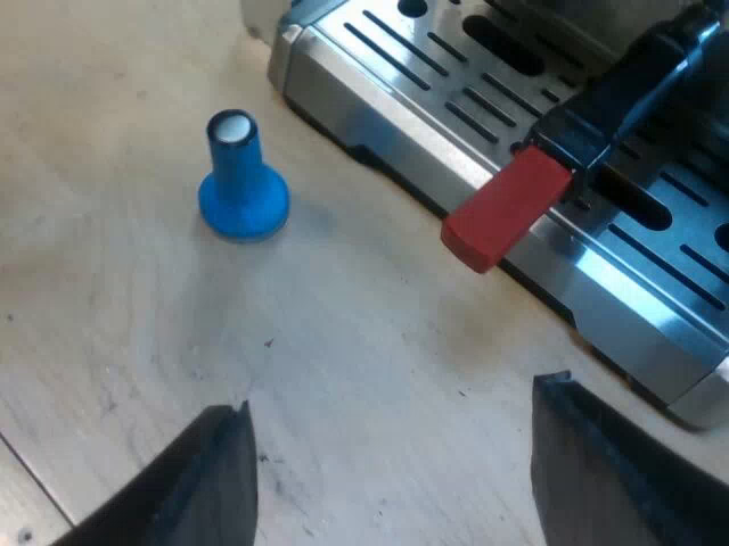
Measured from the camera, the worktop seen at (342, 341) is 14.6 inches away.
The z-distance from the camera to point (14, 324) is 14.3 inches.
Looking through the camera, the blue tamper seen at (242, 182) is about 14.4 inches away.
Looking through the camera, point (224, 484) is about 4.1 inches away.
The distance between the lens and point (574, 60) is 15.9 inches.
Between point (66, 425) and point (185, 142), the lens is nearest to point (66, 425).
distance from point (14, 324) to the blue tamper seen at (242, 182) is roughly 5.5 inches
